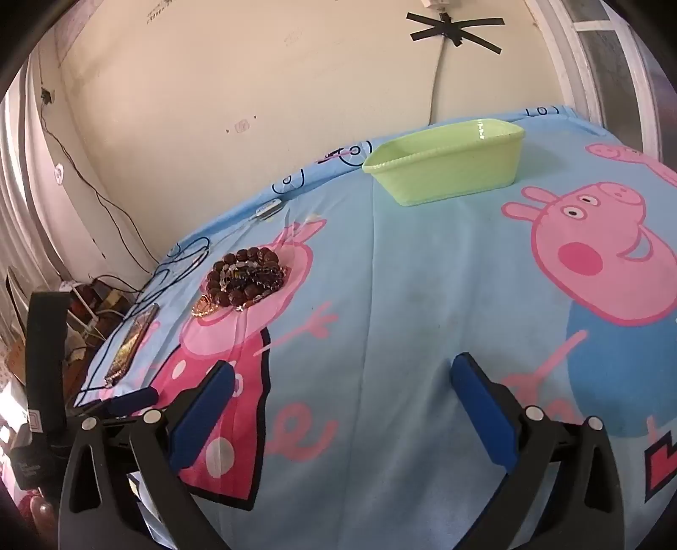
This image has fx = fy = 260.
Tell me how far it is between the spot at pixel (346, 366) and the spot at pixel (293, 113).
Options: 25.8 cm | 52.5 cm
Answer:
52.5 cm
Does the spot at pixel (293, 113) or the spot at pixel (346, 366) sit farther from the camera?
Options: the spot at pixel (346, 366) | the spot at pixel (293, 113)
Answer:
the spot at pixel (293, 113)
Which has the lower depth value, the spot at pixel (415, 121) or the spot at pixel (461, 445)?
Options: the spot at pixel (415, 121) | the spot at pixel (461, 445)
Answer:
the spot at pixel (461, 445)
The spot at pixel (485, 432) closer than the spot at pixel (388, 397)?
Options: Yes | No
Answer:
Yes
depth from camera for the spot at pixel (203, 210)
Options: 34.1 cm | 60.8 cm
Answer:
60.8 cm
